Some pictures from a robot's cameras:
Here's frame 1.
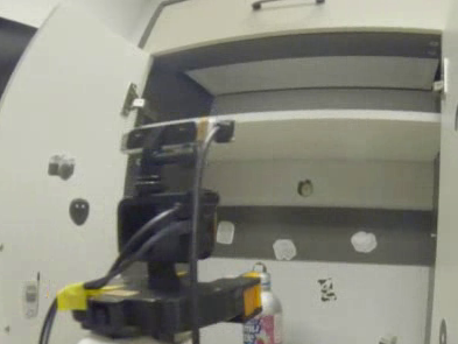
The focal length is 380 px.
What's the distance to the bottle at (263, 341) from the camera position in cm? 49.6 centimetres
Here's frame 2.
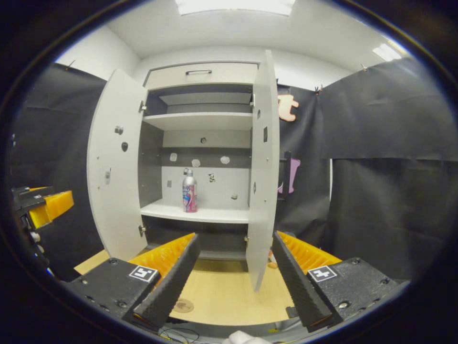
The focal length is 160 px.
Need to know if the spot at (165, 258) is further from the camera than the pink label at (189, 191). nope
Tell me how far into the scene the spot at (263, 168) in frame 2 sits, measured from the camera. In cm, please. 35.1 centimetres
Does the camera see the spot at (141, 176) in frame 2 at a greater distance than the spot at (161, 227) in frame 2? nope
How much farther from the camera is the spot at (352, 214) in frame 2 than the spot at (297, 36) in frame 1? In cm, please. 10.7 centimetres
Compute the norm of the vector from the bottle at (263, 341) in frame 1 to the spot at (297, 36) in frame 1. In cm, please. 53.8 centimetres
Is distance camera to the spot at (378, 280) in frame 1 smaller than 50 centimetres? nope
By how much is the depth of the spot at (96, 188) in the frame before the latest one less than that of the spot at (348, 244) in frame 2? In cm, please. 11.3 centimetres
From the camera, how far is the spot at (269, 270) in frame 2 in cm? 58.4 centimetres
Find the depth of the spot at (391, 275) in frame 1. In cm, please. 61.4 centimetres
